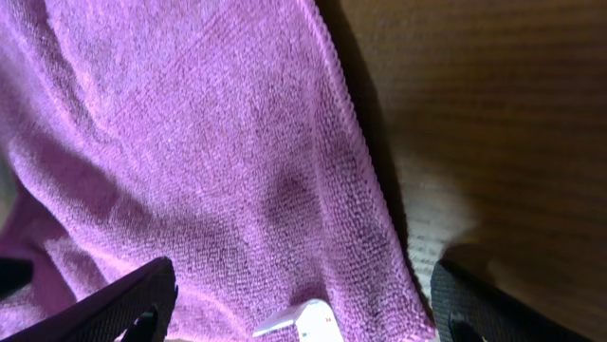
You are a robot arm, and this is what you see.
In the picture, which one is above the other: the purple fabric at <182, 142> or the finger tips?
The purple fabric at <182, 142>
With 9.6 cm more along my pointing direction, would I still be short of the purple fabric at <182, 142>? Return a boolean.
False
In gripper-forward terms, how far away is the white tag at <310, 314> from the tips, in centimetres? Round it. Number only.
1
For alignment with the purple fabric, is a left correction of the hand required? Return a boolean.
True
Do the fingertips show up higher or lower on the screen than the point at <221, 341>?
Higher
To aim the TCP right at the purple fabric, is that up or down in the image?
up
